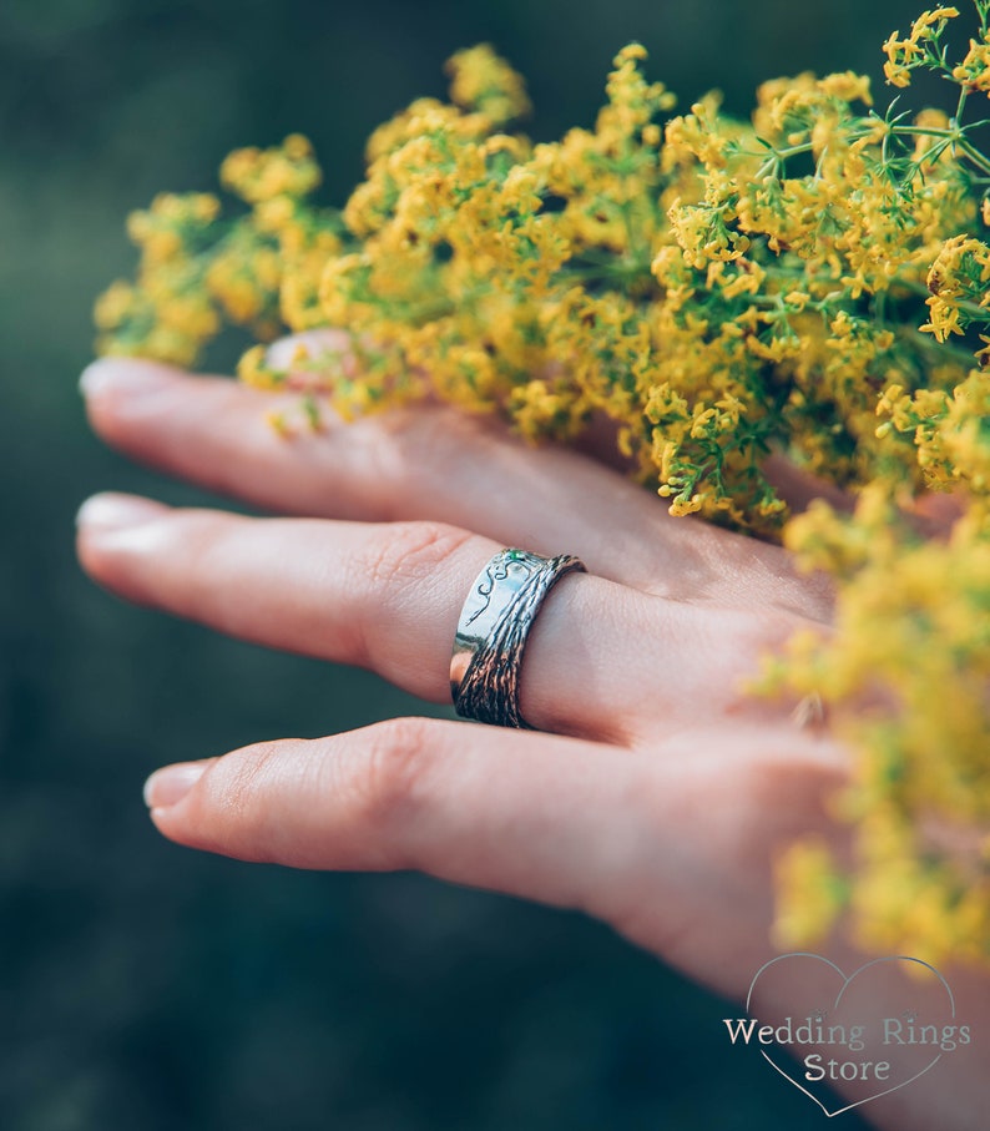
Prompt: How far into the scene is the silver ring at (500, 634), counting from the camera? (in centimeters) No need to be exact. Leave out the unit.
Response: 17

